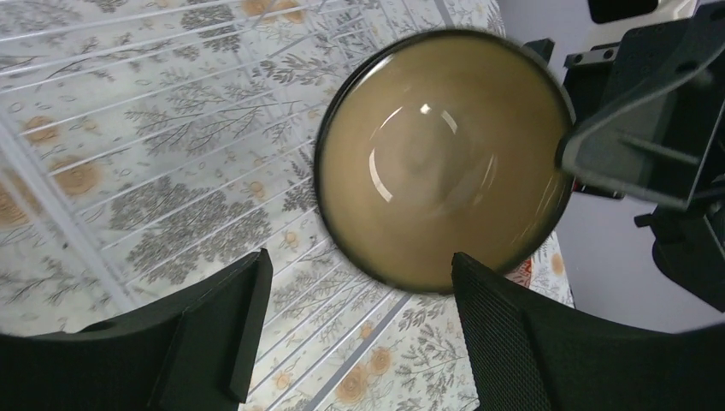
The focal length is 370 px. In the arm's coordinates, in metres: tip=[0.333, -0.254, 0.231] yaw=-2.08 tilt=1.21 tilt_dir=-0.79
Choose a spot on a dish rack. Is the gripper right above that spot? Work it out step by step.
Dish rack: at (167, 93)
Where the gripper would land: (213, 279)
Offset right in the picture ≈ -0.057 m
Offset up in the picture ≈ 0.159 m
Picture right, in the arm's axes = (cos(yaw), sin(yaw)) = (cos(-2.08), sin(-2.08)) = (-0.487, -0.873)
Picture up, in the arm's axes = (-sin(yaw), cos(yaw)) = (0.873, -0.487)
Move = offset right · picture right + offset up · picture up = -0.057 · (-0.487, -0.873) + 0.159 · (0.873, -0.487) = (0.167, -0.028) m
New position = tip + move = (0.333, -0.254) + (0.167, -0.028) = (0.500, -0.282) m
Distance to move = √(0.167² + (-0.028)²) = 0.169 m
Lined up (within 0.02 m)? 0.169 ≥ 0.02, so no
